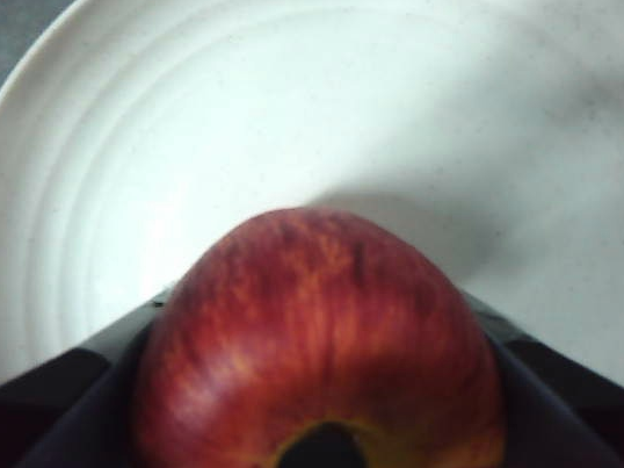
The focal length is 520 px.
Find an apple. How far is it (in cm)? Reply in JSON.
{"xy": [312, 323], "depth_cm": 7.8}
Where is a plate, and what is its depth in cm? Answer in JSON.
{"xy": [459, 84], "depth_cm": 14.2}
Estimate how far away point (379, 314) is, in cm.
8.0
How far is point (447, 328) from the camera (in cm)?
8.4
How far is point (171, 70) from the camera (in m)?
0.147
